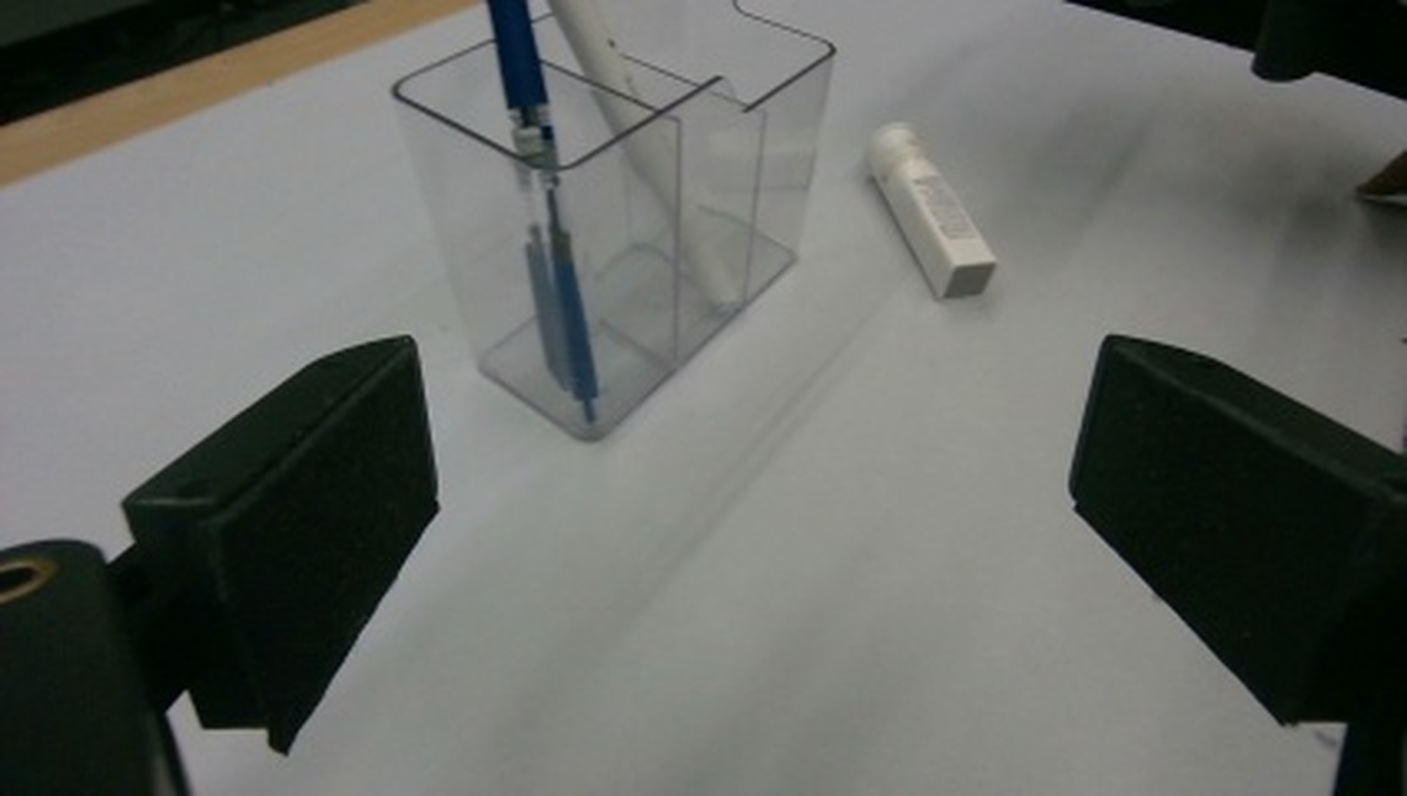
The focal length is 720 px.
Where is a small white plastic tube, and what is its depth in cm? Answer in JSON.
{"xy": [944, 240], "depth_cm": 27.8}
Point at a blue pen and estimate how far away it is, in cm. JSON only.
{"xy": [565, 330], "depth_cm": 20.2}
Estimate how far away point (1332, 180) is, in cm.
34.8
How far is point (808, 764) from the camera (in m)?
0.179
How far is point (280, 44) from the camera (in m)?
0.443
